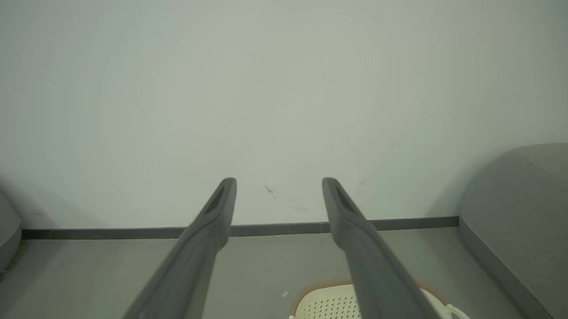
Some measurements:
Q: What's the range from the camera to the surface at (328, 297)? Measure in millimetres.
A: ~391 millimetres.
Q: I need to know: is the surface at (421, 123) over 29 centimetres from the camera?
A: Yes.
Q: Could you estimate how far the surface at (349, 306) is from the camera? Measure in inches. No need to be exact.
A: ~16 inches.
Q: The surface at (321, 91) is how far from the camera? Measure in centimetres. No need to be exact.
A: ~46 centimetres.
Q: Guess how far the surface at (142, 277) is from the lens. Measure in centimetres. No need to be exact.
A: ~52 centimetres.
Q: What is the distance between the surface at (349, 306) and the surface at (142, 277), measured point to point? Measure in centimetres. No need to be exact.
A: ~50 centimetres.
